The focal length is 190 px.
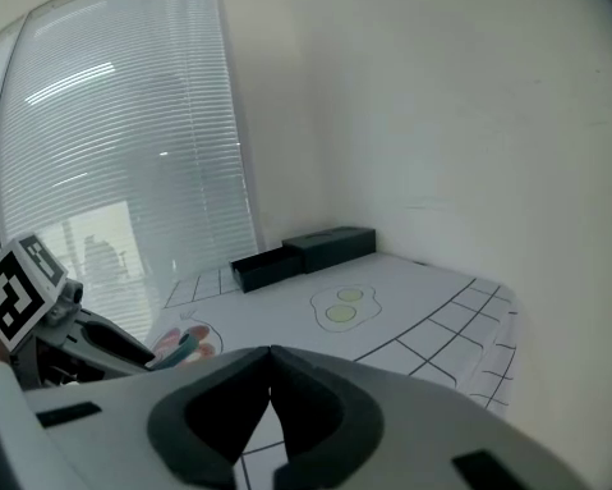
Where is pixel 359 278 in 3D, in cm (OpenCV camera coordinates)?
(11.4, 6.9, 40.4)

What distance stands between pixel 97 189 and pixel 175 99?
1.327 feet

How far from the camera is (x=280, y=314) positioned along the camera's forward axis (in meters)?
0.31

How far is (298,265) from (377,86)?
0.49 m

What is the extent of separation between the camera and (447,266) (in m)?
0.38

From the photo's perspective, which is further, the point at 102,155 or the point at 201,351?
the point at 102,155

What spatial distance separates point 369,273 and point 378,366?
0.837 ft

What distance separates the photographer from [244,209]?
62.6 centimetres

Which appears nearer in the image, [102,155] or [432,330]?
[432,330]

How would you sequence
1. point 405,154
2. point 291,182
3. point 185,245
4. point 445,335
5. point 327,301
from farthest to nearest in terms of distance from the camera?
point 291,182, point 185,245, point 405,154, point 327,301, point 445,335

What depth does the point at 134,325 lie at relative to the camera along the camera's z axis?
0.49 meters

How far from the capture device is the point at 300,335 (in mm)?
252

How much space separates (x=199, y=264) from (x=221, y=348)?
43.2 centimetres

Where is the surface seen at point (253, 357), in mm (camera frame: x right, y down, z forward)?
(-25, 56, 85)

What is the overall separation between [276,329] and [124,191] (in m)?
0.64

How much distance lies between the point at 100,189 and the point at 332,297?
758 mm

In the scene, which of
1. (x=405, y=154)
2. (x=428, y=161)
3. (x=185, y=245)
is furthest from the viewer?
(x=185, y=245)

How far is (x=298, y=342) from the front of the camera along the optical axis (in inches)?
9.42

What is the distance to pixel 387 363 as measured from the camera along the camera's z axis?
0.611 feet

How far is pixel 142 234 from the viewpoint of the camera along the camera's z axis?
486mm

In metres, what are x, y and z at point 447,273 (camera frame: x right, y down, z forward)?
(0.291, 0.053, 0.359)

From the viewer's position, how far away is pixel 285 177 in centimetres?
65.3

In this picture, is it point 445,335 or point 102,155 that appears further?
point 102,155
